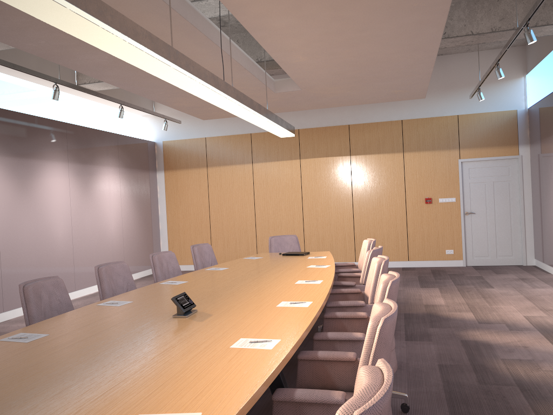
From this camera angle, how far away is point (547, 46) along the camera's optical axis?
26.1 ft

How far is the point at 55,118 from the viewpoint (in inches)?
334

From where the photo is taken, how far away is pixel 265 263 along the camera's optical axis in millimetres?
5838

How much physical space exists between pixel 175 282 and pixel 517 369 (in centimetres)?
314

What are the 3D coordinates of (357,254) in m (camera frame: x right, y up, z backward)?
(1.71, -0.99, -10.15)

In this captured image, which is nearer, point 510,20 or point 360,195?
point 510,20

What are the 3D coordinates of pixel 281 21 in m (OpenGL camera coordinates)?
(0.04, 1.66, -4.28)

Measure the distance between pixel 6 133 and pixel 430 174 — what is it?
760 centimetres

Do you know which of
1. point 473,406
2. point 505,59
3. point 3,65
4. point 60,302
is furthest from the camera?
point 505,59

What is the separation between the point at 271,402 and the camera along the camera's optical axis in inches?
141

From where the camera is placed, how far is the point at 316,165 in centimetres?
1032

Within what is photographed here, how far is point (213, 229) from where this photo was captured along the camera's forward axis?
1094 centimetres

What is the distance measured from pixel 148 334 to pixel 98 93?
5.20 metres

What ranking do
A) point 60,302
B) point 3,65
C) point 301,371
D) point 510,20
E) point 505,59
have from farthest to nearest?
point 505,59, point 510,20, point 3,65, point 60,302, point 301,371

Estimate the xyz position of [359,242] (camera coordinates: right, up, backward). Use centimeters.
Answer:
(176, -74, -1013)

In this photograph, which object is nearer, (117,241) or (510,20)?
(510,20)

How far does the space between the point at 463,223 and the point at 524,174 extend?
4.84 feet

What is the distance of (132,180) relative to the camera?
10227mm

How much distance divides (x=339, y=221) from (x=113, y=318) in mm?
7361

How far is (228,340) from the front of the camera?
2.63 metres

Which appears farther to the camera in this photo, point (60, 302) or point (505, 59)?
point (505, 59)

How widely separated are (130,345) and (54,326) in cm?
85

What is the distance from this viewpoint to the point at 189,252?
11106 millimetres
